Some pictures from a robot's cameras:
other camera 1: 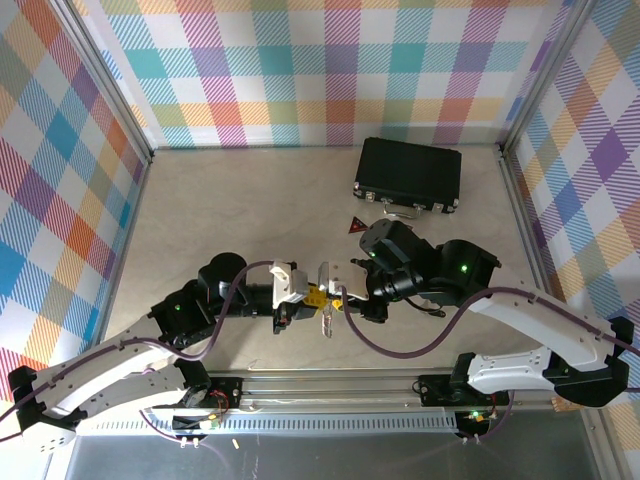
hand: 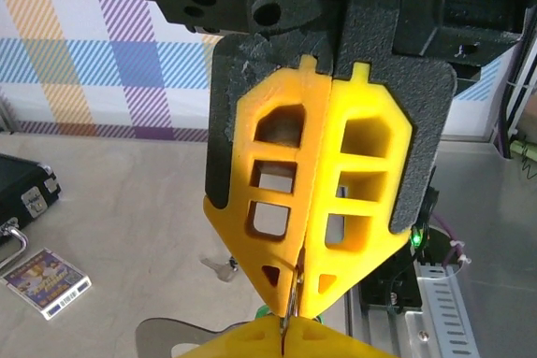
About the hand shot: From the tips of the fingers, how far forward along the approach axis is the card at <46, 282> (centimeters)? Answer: 27.6 cm.
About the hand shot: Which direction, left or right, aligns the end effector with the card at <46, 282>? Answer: Left.
